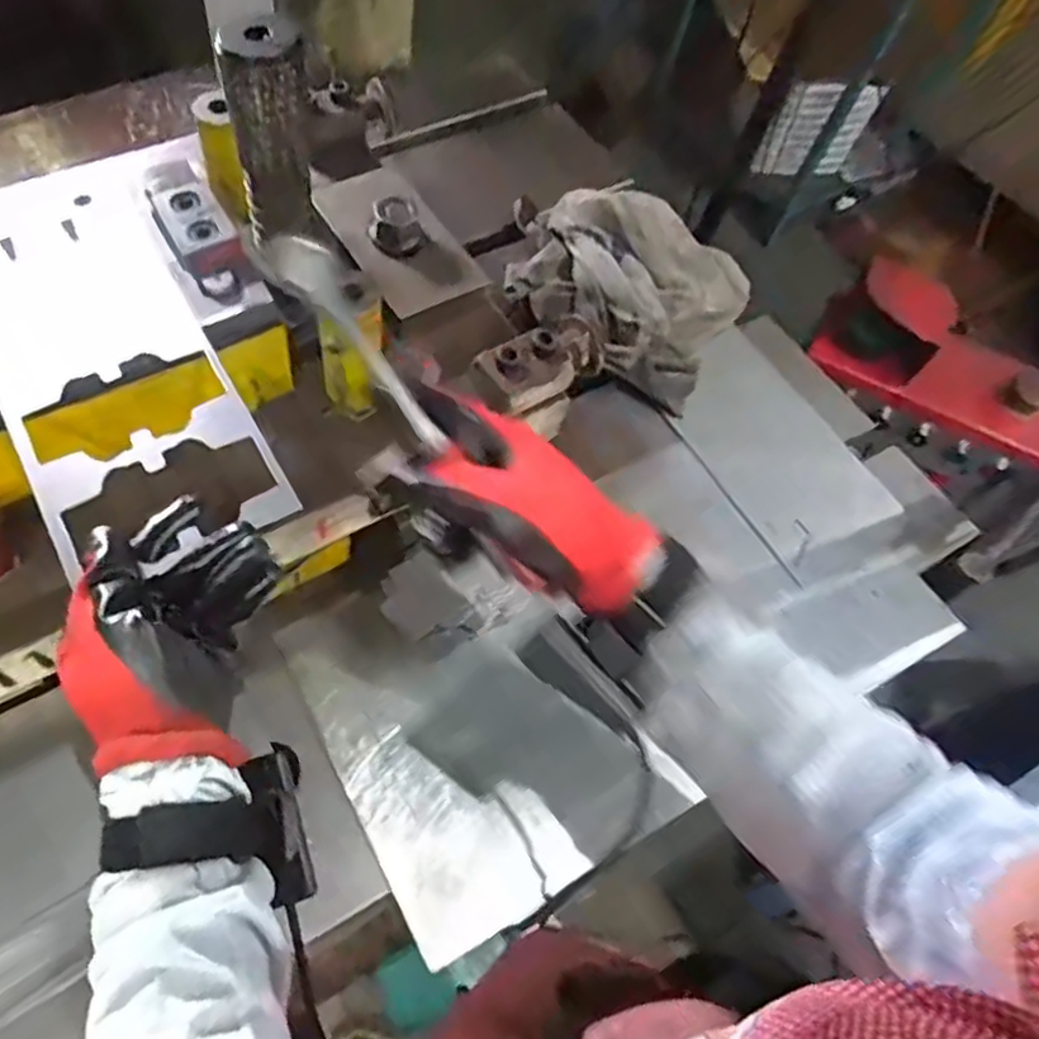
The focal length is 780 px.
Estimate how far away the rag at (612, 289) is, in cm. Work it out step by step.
Endpoints: (514, 204), (719, 334)
Actual span ≈ 23.4 cm
Span in the image = sqrt((719 - 514)^2 + (334 - 204)^2) = 243 px
Depth = focal length * actual span / span in the image = 780 * 23.4 / 243 = 75.1 cm
